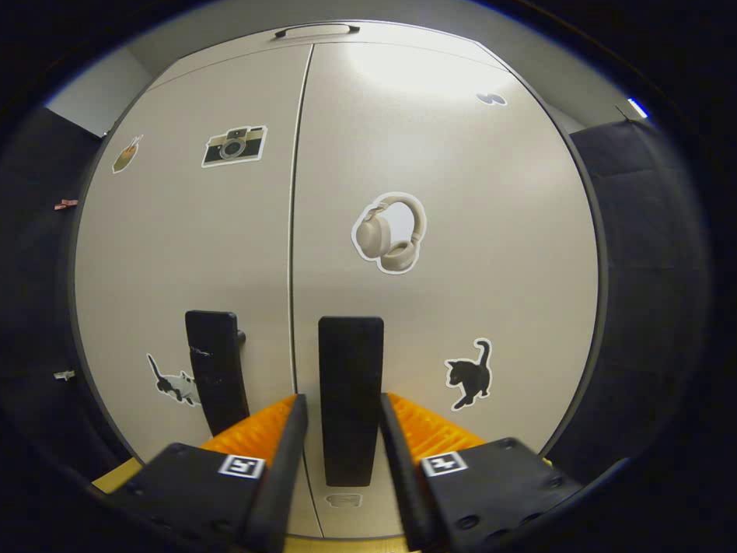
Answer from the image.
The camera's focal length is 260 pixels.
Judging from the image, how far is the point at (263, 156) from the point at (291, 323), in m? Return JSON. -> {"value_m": 0.157}
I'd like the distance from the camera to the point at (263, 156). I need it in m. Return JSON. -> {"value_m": 0.173}
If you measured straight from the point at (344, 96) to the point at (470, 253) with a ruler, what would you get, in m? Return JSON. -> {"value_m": 0.200}
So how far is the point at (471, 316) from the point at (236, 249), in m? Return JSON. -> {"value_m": 0.186}
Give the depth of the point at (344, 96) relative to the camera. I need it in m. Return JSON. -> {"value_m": 0.178}
